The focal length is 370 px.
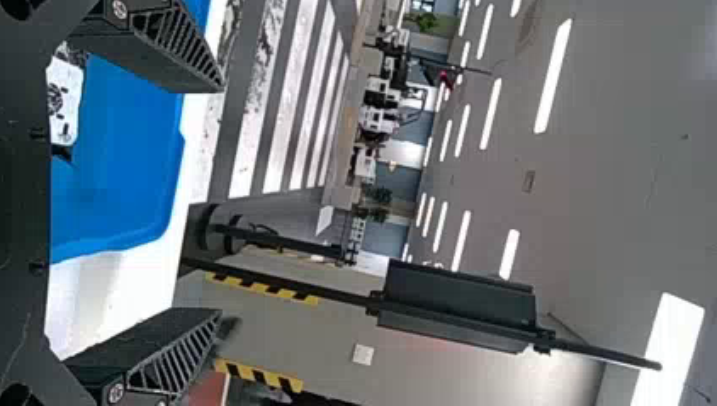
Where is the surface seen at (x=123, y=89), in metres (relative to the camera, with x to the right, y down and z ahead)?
(-0.252, -0.122, 0.390)

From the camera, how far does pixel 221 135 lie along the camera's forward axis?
7.579ft

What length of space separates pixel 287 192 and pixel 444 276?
2.850 m

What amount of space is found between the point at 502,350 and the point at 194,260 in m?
1.548

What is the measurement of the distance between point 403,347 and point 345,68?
501.3cm

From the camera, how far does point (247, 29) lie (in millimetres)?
2330

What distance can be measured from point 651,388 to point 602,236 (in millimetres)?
1065

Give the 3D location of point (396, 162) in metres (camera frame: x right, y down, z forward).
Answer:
(1.331, -1.429, 12.862)

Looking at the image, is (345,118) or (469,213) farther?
(345,118)

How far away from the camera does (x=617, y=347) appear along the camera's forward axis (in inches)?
89.95

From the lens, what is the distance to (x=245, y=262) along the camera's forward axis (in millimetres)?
2788

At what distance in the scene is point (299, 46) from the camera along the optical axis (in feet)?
11.353

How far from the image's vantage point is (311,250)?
8.044 feet

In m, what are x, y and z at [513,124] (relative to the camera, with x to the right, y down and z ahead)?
(2.210, -1.115, 5.206)

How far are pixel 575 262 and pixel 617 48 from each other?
5.997 ft

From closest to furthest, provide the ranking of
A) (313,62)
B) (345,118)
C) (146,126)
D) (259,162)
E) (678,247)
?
1. (146,126)
2. (678,247)
3. (259,162)
4. (313,62)
5. (345,118)

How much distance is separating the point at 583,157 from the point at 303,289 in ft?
9.148

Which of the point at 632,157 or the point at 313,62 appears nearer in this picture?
the point at 632,157

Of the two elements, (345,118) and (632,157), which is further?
(345,118)

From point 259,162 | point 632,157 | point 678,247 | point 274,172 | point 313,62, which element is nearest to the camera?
point 678,247

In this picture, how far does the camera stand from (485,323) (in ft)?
5.434

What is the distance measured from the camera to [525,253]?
3.915 metres

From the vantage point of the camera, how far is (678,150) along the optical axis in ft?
7.004
